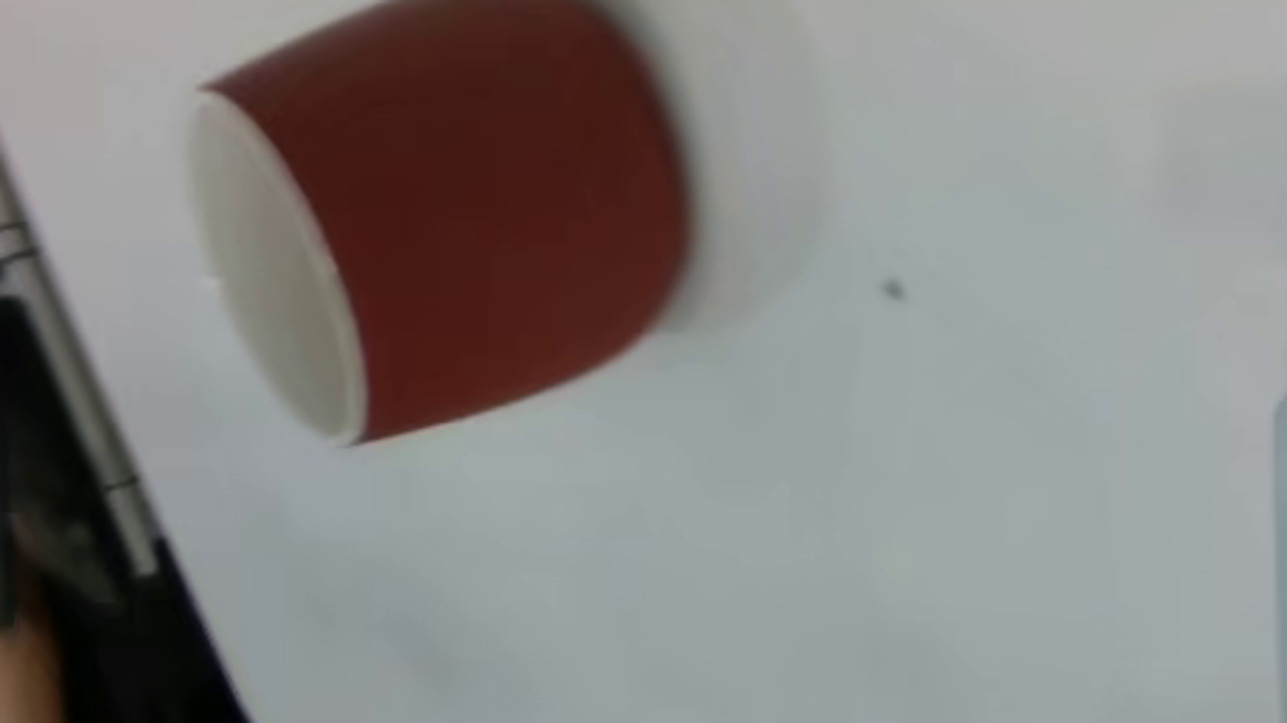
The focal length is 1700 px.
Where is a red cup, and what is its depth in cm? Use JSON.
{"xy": [441, 208], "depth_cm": 34.4}
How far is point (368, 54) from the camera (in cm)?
35.1
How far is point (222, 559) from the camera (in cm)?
85.4
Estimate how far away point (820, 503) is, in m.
0.39
